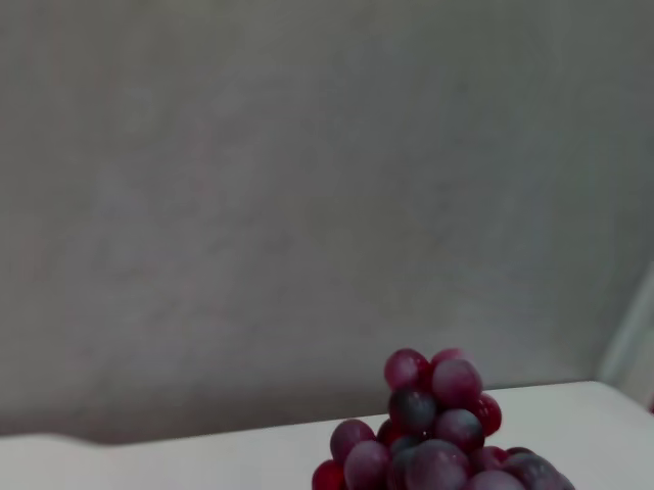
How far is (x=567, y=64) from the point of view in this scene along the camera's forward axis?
57.0 centimetres

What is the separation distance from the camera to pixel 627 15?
22.60 inches

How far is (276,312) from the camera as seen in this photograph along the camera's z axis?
563 millimetres

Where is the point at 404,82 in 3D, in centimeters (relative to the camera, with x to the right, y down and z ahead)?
(6.8, -13.5, 50.8)

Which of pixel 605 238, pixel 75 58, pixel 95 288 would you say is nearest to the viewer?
pixel 75 58

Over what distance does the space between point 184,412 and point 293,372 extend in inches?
4.25

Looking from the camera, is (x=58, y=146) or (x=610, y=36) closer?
(x=58, y=146)

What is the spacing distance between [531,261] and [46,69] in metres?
0.509

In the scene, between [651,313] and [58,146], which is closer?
[58,146]

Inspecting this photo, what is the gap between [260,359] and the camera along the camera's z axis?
1.900 feet

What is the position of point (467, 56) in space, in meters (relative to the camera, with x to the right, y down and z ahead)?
(0.122, -0.159, 0.519)

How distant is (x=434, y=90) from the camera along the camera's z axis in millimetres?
523

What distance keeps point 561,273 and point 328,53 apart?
1.321ft

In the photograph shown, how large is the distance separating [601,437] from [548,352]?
0.112m

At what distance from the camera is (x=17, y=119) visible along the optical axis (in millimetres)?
400

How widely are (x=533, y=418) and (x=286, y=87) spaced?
493 millimetres

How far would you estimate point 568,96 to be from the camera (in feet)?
1.938

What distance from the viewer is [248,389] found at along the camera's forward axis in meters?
0.586

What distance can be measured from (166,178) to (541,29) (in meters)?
0.340

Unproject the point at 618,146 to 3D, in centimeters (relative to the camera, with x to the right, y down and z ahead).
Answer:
(31.2, -10.6, 65.8)

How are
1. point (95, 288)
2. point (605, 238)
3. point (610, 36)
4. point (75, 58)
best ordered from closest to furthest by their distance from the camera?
point (75, 58) < point (95, 288) < point (610, 36) < point (605, 238)

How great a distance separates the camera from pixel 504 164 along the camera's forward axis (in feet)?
1.950

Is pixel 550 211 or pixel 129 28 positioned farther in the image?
pixel 550 211
